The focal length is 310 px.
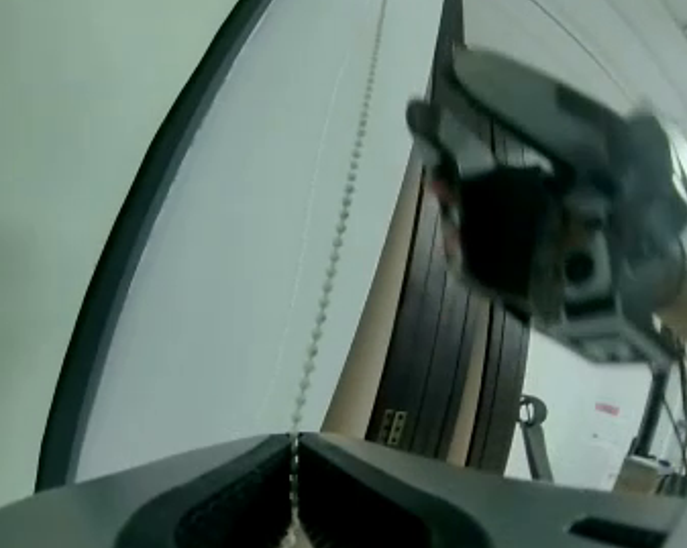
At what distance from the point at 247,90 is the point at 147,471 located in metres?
0.370

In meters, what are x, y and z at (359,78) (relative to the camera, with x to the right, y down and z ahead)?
(0.028, -0.259, 0.372)

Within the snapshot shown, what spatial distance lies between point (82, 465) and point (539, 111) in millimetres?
451

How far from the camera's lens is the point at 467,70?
122 millimetres

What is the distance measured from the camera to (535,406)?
158.7cm

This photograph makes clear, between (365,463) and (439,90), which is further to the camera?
(439,90)

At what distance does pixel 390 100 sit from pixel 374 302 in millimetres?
273

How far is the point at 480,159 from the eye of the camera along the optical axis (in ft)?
0.572

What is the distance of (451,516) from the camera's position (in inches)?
2.15

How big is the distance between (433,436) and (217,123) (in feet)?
2.091

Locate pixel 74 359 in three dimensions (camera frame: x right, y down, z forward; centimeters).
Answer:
(-25.0, 8.2, 21.6)

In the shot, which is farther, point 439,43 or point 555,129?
point 439,43

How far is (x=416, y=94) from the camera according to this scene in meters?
0.401

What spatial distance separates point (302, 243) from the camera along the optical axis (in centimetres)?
33.0

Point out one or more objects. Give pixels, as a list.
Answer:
- beads (290, 510)

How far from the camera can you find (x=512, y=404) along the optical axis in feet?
2.135

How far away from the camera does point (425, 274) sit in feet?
1.546

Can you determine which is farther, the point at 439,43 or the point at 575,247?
the point at 439,43
